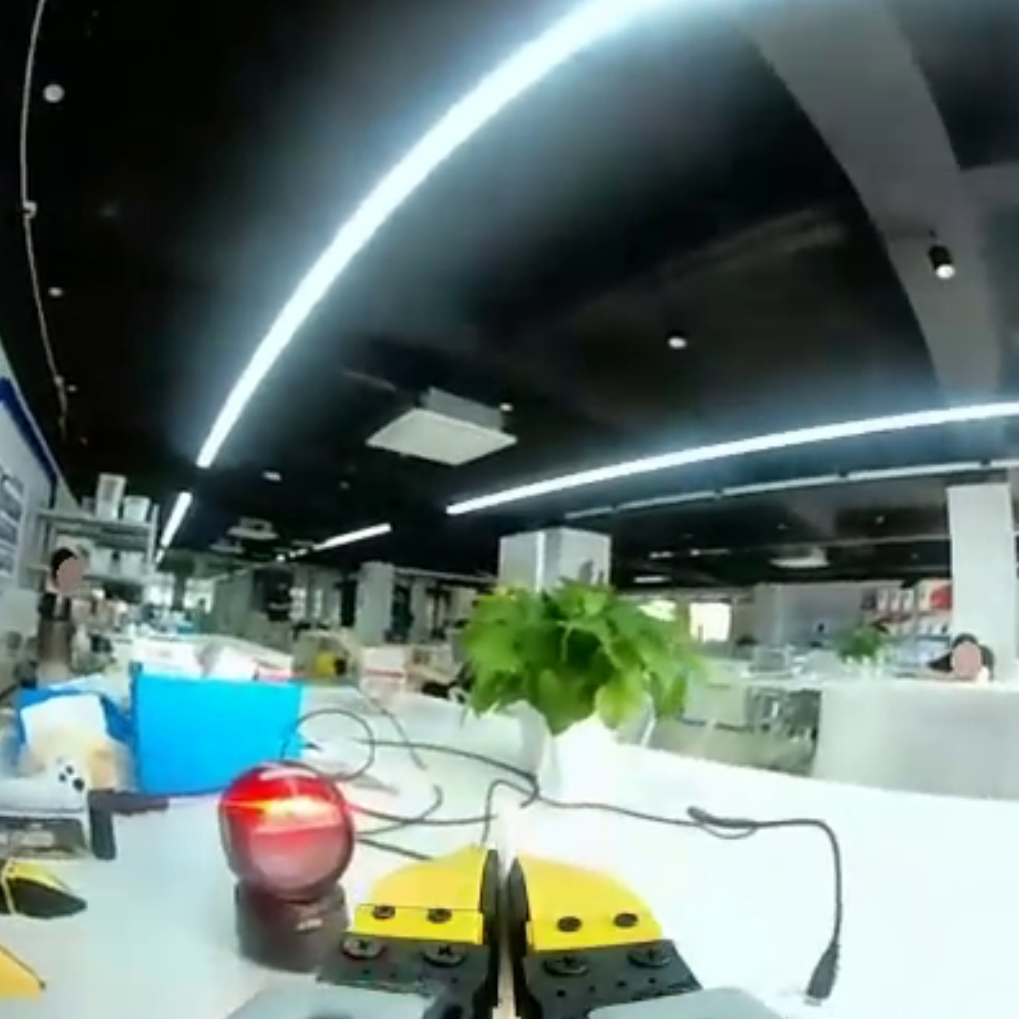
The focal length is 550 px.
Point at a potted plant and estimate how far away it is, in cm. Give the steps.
Pixel: (571, 658)
Edges: (504, 708), (643, 611)
Size in the image = sqrt((643 - 504)^2 + (708 - 611)^2) = 169 px
Real size ≈ 23.8 cm
Distance from the camera = focal length * real size / size in the image = 550 * 23.8 / 169 = 77.5 cm
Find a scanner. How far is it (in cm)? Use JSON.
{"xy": [288, 856], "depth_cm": 28.5}
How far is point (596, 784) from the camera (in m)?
0.776
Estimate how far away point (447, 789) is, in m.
0.731
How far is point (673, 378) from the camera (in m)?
3.328
